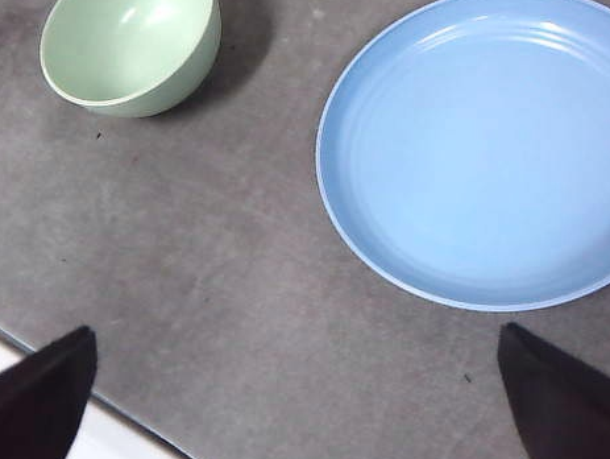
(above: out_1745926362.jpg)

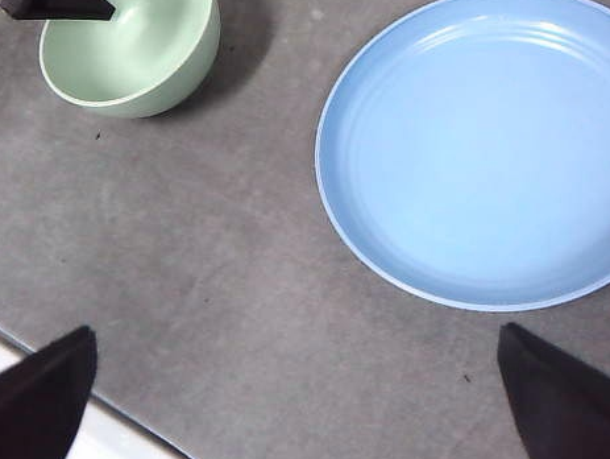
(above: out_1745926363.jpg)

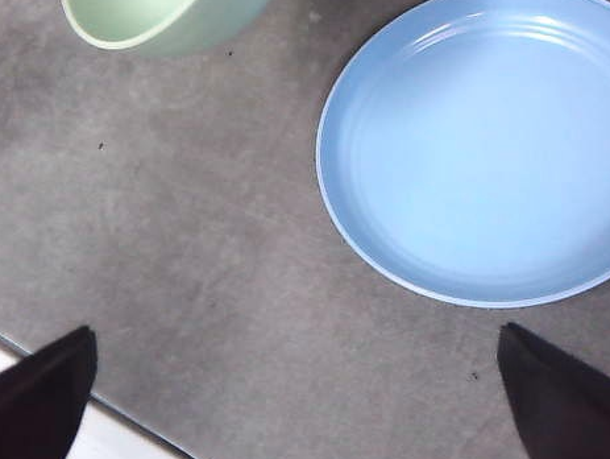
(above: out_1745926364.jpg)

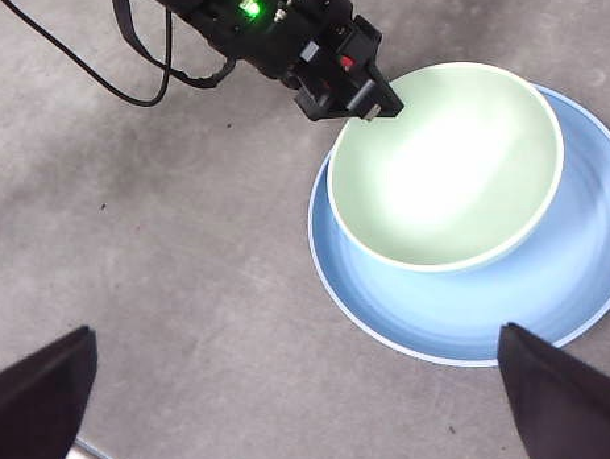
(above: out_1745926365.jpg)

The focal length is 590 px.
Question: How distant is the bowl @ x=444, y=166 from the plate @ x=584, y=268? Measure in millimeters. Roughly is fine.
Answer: Roughly 105 mm in a straight line.

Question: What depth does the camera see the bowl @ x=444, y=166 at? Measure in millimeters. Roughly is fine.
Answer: Close to 399 mm.

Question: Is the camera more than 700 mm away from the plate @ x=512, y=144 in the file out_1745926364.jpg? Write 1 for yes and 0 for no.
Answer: 0

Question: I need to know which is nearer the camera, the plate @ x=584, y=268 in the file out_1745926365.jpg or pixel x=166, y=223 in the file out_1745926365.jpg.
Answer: The plate @ x=584, y=268 in the file out_1745926365.jpg, it seems.

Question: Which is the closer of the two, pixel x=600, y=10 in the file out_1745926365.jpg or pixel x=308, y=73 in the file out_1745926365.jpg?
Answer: Pixel x=308, y=73 in the file out_1745926365.jpg, I think.

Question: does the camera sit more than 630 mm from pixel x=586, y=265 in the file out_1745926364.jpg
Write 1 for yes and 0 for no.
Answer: 0

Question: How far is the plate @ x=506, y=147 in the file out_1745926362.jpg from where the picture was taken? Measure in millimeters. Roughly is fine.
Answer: Maybe 348 mm.

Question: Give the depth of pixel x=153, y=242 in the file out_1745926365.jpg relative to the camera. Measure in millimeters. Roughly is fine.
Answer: Depth: 456 mm.

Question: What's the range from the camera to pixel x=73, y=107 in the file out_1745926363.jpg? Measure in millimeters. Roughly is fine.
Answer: Depth: 467 mm.

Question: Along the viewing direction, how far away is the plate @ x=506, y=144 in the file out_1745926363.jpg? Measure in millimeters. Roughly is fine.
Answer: About 349 mm from the camera.

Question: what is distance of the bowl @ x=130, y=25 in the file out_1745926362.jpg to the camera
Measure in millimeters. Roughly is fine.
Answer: It's 459 mm away.

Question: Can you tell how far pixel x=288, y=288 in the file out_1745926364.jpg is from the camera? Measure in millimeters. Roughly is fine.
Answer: Pixel x=288, y=288 in the file out_1745926364.jpg sits about 365 mm away.

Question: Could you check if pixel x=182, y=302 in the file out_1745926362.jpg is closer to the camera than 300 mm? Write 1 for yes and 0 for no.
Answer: 0

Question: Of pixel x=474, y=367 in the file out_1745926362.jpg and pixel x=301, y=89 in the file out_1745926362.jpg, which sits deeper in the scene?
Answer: Probably pixel x=301, y=89 in the file out_1745926362.jpg.

